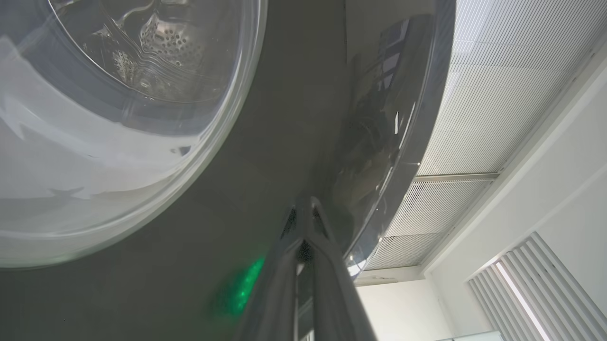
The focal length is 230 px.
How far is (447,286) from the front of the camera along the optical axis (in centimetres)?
224.6

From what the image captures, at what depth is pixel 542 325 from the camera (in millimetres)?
1462

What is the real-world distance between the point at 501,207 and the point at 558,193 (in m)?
0.404

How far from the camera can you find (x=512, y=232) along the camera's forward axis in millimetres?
1711

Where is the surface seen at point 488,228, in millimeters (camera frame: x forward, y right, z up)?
(1884, 1541, -530)

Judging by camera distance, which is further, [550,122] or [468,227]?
[468,227]

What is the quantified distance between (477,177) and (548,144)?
0.487 metres

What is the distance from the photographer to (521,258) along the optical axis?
164.9 cm

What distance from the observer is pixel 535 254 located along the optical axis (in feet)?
5.124

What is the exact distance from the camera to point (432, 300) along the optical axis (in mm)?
2288

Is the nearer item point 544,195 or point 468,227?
point 544,195

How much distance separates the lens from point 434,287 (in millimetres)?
2395

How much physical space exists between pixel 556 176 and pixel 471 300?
1264mm

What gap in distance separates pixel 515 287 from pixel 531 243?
37.1 centimetres

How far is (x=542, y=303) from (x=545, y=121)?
125.4 cm

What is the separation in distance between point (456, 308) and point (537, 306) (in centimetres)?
73.3

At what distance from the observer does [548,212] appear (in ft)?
4.880

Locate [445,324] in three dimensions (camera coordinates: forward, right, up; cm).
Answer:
(211.7, 133.0, -149.8)

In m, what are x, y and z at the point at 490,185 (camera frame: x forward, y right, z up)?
(1.876, 1.543, -0.164)

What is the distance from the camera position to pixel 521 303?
161.0 centimetres
